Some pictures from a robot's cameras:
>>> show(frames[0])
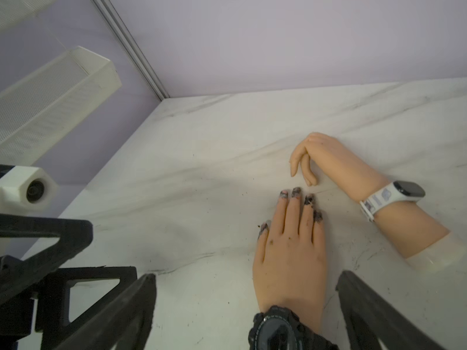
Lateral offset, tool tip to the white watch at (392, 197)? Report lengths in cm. 14.1 cm right.
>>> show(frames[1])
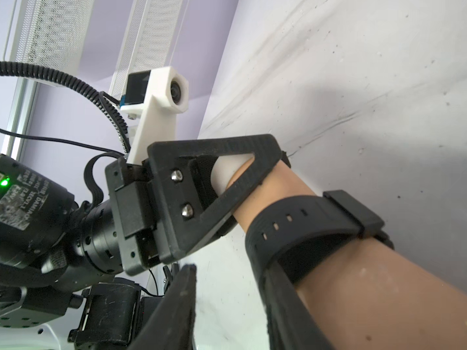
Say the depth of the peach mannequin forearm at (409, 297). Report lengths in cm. About 7.6 cm.
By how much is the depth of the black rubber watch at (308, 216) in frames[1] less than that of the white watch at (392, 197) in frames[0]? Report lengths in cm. 9.5 cm.
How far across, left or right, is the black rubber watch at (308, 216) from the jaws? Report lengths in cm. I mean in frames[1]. 3.4 cm right.
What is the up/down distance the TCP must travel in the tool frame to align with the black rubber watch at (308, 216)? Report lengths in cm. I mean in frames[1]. 2.2 cm up.
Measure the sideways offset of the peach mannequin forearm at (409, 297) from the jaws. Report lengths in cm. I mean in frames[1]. 6.3 cm right.
